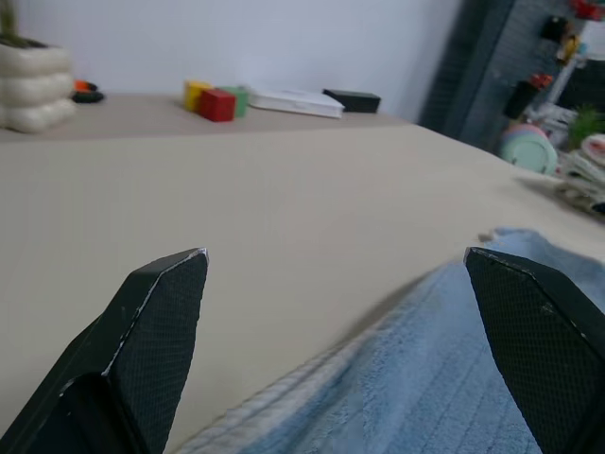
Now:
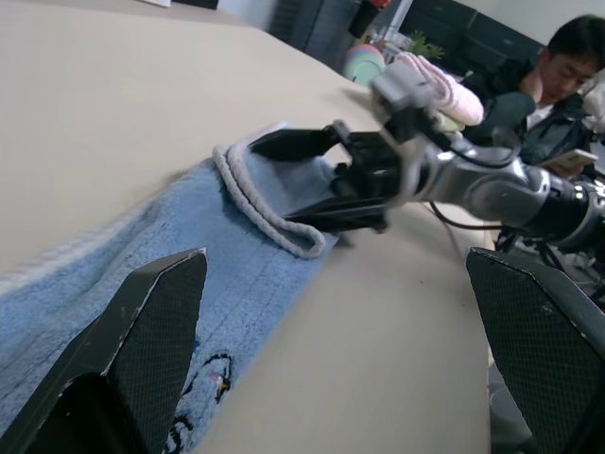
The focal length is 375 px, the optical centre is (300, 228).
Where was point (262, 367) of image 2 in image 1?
out of view
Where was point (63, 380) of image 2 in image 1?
on the gripper
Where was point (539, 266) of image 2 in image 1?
on the gripper
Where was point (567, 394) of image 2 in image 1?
on the gripper
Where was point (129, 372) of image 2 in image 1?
on the gripper
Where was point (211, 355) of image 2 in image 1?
out of view
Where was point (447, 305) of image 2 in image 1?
out of view
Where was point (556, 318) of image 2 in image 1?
on the gripper
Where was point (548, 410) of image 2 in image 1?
on the gripper
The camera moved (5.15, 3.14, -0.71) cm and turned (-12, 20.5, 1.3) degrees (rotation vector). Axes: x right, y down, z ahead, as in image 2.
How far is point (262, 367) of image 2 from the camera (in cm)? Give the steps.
Same point in image 1: out of view, so can't triangulate
Depth ≈ 17.5 cm
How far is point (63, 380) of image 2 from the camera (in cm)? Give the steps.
Same point in image 1: it moves with the camera, so can't triangulate
Depth ≈ 5.5 cm
